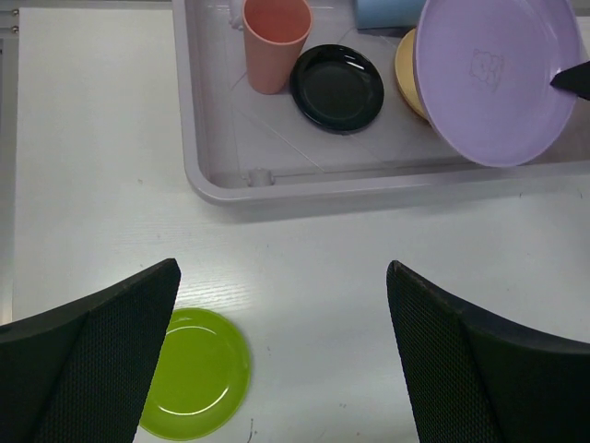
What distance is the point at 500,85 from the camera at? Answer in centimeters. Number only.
38
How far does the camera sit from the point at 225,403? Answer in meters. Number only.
0.44
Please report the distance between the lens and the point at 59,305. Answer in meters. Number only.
0.44
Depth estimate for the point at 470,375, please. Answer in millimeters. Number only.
76
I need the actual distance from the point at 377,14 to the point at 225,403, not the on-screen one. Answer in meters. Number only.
0.61
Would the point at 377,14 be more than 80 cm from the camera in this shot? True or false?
false
